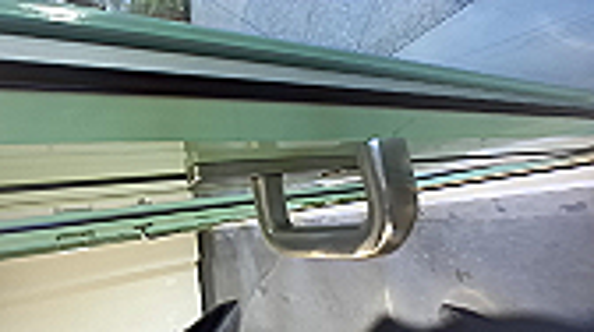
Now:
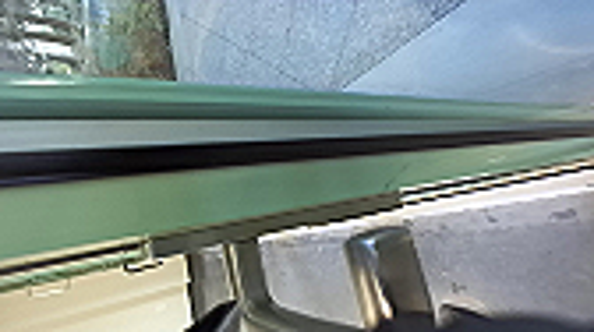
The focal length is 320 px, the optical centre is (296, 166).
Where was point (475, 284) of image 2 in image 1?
[479, 271]
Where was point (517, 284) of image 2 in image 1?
[521, 273]
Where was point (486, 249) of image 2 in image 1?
[493, 238]
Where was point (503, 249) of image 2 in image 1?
[510, 238]
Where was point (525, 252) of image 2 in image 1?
[531, 242]
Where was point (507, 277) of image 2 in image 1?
[511, 266]
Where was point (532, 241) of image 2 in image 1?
[539, 232]
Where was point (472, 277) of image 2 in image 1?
[477, 264]
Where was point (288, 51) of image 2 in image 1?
[308, 35]
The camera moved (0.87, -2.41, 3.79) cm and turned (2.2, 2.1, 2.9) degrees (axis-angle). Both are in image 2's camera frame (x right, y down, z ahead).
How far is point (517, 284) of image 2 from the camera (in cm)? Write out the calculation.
In image 1: (521, 273)
Lens distortion: small
With the camera's turn undone = (521, 273) rotated by (-2.2, -2.1, -2.9) degrees = (512, 273)
Disparity in y = 273 - 284 = -11 px
Pixels from centre = 273 - 166 = 107 px
Depth = (focal length * move down - pixels from centre * move ahead) / disparity = (320 * (-2.41) - 107 * 3.79) / (-11) = (-771.2 - 405.53) / (-11) = -1176.73 / (-11) = 107.0 cm
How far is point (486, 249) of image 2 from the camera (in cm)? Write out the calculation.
In image 1: (493, 238)
Lens distortion: small
With the camera's turn undone = (493, 238) rotated by (-2.2, -2.1, -2.9) degrees = (482, 240)
Disparity in y = 240 - 249 = -9 px, too small to triangulate
Estimated depth: about 115.5 cm
